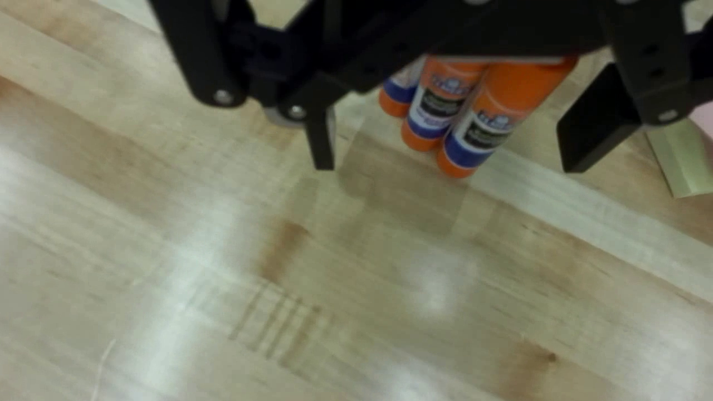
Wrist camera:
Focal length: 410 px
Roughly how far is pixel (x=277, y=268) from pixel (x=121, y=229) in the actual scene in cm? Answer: about 7 centimetres
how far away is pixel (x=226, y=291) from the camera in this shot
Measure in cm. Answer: about 17 centimetres
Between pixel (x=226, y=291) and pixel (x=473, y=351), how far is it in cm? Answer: about 11 centimetres
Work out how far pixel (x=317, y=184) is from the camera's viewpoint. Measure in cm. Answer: about 19 centimetres
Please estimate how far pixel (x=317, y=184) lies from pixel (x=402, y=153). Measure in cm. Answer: about 4 centimetres
